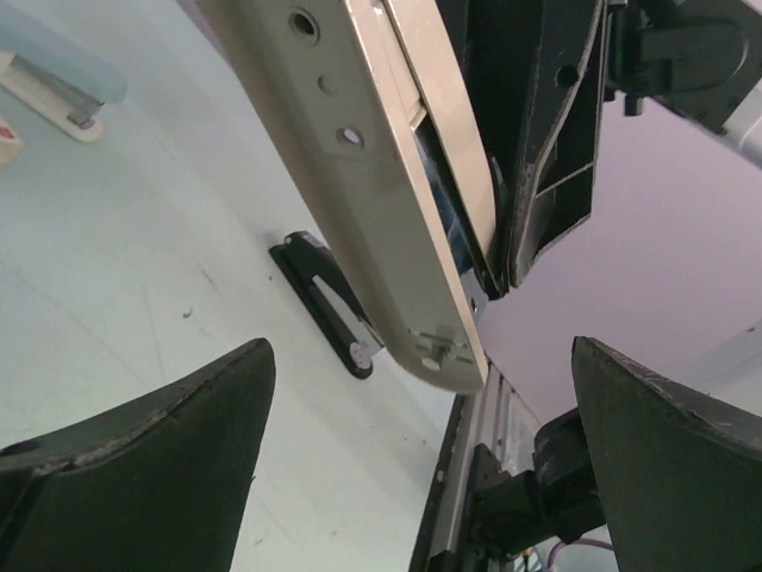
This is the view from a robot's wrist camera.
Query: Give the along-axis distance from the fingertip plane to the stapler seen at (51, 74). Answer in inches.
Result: 9.8 inches.
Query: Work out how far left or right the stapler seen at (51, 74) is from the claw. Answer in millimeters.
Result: Left: 252 millimeters.
